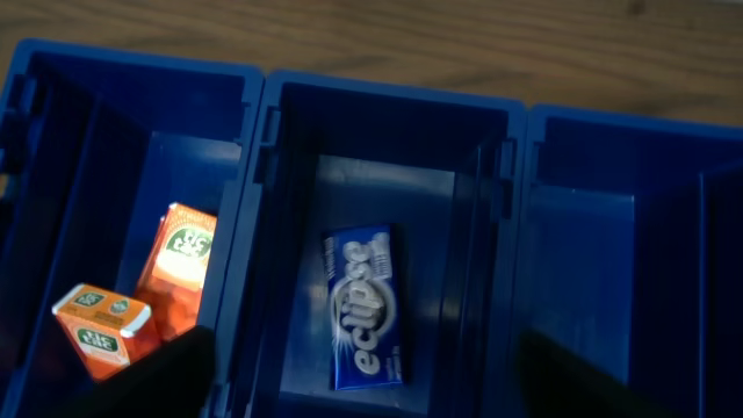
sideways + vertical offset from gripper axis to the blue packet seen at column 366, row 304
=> left: 3 millimeters / down: 53 millimeters
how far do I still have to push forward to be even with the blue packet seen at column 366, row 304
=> 68 millimeters
